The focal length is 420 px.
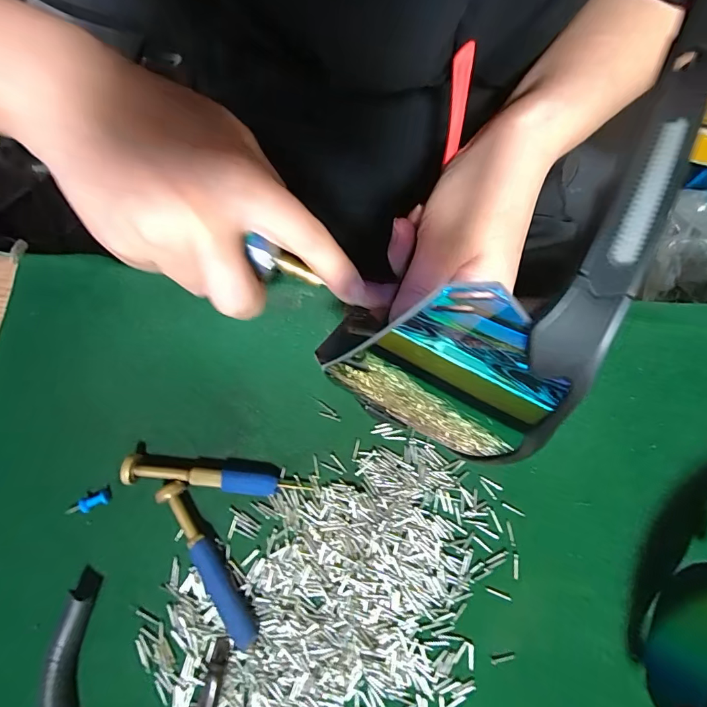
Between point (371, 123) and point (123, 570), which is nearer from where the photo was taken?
point (123, 570)

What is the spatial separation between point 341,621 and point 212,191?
0.674 ft

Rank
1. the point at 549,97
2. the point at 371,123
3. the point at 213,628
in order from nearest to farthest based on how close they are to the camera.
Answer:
the point at 549,97 → the point at 213,628 → the point at 371,123

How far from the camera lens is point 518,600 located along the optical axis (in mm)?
211

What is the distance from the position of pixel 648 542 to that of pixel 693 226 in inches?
29.32

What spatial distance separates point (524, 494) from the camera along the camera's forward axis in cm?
22.1

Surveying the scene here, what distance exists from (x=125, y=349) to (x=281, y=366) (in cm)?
9.2

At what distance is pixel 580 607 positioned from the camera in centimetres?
20.9

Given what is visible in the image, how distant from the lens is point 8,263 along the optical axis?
0.260 metres

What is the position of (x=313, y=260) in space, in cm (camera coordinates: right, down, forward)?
(-1.8, -4.1, 18.7)

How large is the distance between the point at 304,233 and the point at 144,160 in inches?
2.53

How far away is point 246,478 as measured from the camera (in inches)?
8.59

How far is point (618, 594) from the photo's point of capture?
0.210 meters

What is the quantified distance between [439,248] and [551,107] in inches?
3.12

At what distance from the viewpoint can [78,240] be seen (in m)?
1.105

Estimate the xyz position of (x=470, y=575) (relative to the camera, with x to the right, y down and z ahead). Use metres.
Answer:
(0.059, 0.112, 0.213)

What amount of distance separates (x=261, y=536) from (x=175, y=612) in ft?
0.177

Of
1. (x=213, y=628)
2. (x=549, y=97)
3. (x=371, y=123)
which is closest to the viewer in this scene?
(x=549, y=97)

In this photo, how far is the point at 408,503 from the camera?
220mm

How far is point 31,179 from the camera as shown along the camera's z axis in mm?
1124

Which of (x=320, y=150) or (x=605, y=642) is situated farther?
(x=320, y=150)

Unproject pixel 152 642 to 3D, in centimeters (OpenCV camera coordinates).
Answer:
(-9.9, 14.3, 20.9)

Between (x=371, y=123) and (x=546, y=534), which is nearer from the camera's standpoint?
(x=546, y=534)
